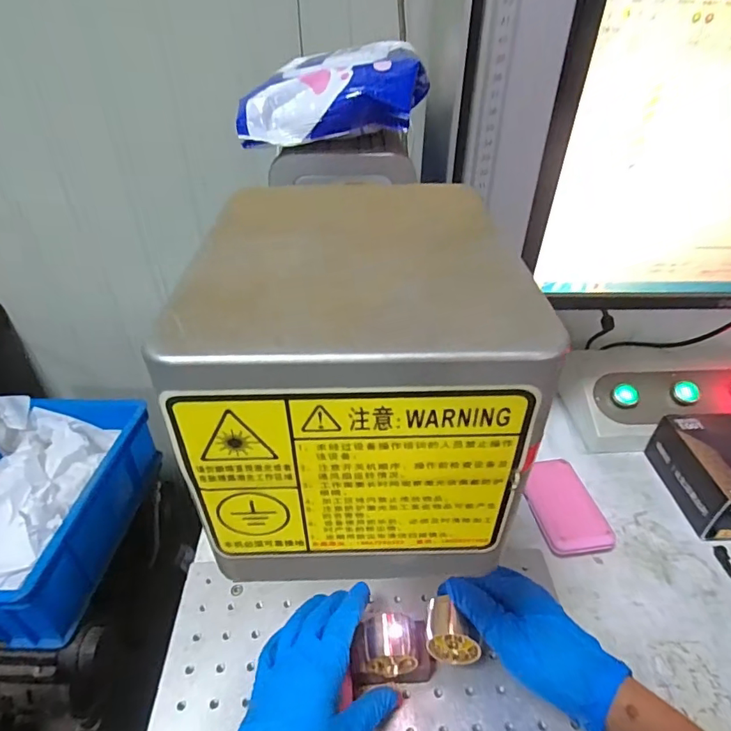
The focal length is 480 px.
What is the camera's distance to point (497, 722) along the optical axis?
1.186 feet

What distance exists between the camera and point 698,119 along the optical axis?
384 mm

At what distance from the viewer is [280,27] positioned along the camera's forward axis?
2.267 feet

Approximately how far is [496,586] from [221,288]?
313 millimetres

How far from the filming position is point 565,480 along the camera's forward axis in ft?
1.687

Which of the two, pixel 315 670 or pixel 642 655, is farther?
pixel 642 655

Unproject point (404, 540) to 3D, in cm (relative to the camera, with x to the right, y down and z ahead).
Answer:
(1.2, 5.4, 14.7)

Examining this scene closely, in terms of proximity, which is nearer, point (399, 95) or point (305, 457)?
point (305, 457)

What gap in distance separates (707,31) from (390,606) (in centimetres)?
50.5

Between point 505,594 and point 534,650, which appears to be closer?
point 534,650

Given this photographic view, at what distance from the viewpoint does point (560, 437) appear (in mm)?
593

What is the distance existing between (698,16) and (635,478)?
43.4 centimetres

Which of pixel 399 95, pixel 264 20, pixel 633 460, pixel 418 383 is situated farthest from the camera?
pixel 264 20

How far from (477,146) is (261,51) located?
1.740 feet

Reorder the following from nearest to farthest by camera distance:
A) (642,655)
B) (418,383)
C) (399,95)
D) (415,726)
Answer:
(418,383)
(399,95)
(415,726)
(642,655)

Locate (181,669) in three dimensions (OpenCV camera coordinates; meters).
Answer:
(-0.148, 0.245, 0.386)

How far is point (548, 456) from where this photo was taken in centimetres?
57.5

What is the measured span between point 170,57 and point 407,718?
0.821m

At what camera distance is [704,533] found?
48.7 cm

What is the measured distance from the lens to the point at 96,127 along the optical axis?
674mm

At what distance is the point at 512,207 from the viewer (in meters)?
0.364

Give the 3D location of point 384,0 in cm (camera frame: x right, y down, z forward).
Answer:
(2.3, -44.2, 58.0)

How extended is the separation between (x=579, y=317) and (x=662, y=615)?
48.9 centimetres
